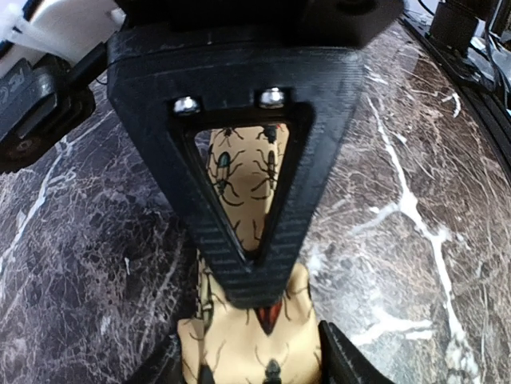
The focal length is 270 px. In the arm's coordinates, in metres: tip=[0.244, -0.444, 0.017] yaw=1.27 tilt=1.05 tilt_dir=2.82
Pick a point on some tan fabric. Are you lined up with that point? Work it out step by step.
Tan fabric: pixel (256, 346)
Where the gripper would land if lowered straight down: (255, 338)
Gap right in the image ≈ 0.000 m
Gap up in the image ≈ -0.004 m
Image right, in the arm's axes = (cos(yaw), sin(yaw)) = (cos(1.27), sin(1.27)) = (0.296, 0.955)
Image up, in the arm's axes = (-sin(yaw), cos(yaw)) = (-0.955, 0.296)
Move = gap right · image right + gap up · image up = 0.000 · (0.296, 0.955) + (-0.004) · (-0.955, 0.296) = (0.004, -0.001) m
Target = tip + move = (0.244, -0.444) + (0.004, -0.001) = (0.248, -0.445) m
Length of the move = √(0.004² + (-0.001)²) = 0.004 m
Lined up (within 0.02 m)? 0.004 < 0.02, so yes
